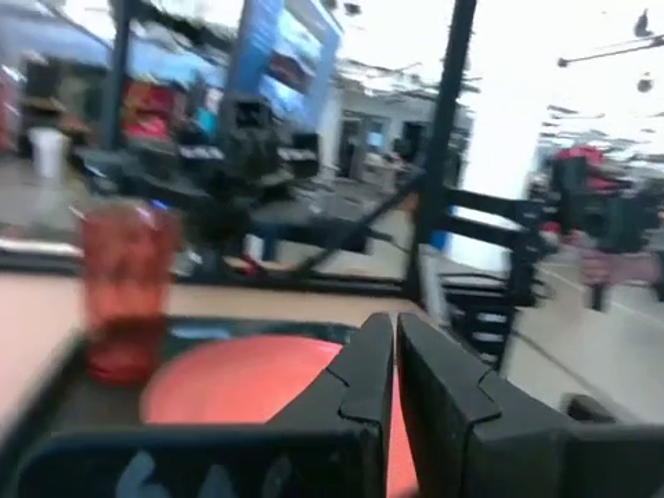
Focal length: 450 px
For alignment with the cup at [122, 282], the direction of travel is left.
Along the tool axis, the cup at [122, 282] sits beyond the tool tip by 10.5 inches.
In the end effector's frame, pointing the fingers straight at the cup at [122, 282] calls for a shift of 8.6 inches to the left and 4.2 inches down.
